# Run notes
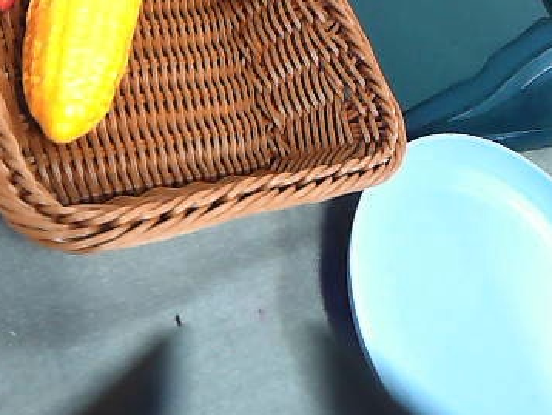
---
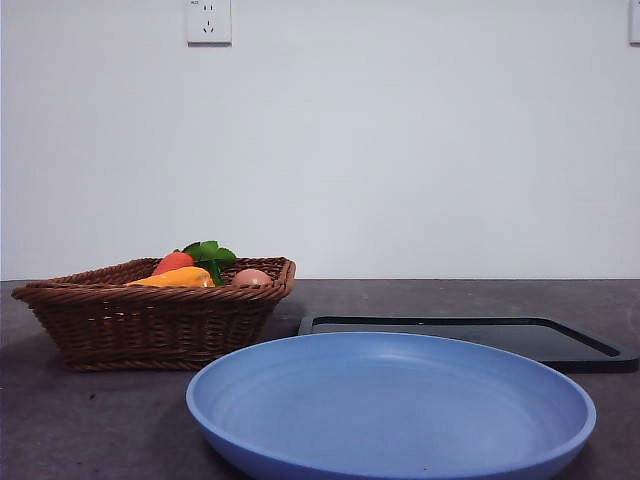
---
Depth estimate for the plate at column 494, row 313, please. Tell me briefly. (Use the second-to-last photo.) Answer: The camera is 0.407 meters from the plate at column 494, row 313.
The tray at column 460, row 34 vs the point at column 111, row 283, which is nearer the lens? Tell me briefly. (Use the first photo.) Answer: The point at column 111, row 283, I think.
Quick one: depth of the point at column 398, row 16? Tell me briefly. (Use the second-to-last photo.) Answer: That's 0.468 meters.
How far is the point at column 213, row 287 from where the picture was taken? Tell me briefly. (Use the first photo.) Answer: About 0.332 meters from the camera.
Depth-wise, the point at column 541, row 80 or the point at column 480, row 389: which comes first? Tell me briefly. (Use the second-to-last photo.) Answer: The point at column 480, row 389, I think.
